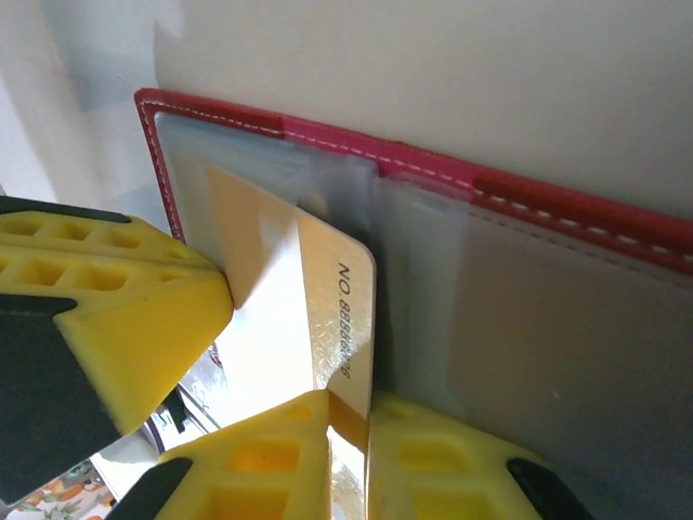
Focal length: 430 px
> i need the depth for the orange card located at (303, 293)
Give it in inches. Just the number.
3.4
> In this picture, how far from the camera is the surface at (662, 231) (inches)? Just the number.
1.8
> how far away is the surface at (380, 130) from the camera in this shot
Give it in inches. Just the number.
2.7
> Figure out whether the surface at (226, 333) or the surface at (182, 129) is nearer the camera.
surface at (182, 129)
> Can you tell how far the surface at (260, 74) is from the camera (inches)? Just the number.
3.2
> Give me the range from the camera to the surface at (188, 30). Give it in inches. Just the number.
3.6
